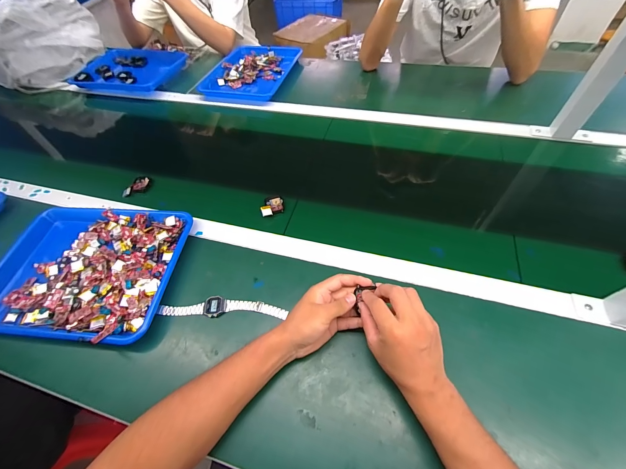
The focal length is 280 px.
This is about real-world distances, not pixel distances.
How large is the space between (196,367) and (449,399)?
0.334 m

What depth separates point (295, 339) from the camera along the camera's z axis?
14.21 inches

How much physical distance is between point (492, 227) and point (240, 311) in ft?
2.579

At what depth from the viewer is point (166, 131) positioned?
1.674 metres

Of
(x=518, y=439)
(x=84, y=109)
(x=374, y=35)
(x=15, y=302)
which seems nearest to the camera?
(x=518, y=439)

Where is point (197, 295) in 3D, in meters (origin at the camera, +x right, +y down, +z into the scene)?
(-0.190, 0.101, 0.461)

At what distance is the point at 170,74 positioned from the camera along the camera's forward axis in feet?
2.905

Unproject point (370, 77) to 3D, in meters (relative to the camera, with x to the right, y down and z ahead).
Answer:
(0.170, -0.468, 0.831)

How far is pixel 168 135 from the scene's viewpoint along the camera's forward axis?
169.8 centimetres

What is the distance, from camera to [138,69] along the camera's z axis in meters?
0.936

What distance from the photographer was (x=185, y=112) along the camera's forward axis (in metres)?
1.040

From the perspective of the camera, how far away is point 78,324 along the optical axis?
0.423 meters

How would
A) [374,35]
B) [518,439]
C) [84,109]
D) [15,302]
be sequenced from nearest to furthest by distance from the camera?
[518,439] → [15,302] → [374,35] → [84,109]

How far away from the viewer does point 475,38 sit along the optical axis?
790 mm

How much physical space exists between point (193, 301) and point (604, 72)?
2.734 ft

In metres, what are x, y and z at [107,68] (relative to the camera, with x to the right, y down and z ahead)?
(-0.673, -0.543, 0.913)

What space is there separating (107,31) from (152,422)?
1471mm

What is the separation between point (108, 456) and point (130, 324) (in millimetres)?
177

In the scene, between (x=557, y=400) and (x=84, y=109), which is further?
(x=84, y=109)

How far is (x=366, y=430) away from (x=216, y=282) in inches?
12.12

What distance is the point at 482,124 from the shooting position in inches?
27.67

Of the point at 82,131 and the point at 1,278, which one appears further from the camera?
the point at 82,131

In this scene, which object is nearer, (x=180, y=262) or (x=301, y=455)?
(x=301, y=455)
